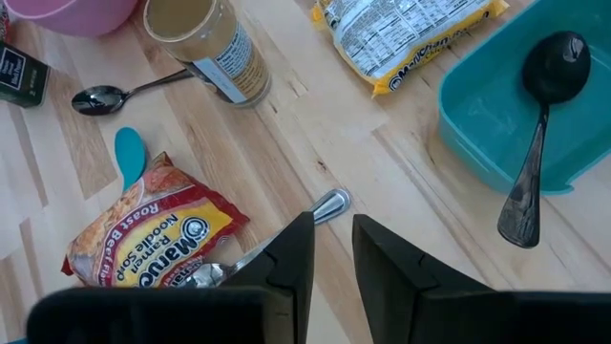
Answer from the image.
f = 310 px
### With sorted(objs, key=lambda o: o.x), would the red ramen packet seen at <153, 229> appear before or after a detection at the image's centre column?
before

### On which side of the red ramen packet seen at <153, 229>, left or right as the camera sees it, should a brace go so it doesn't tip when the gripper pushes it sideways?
left

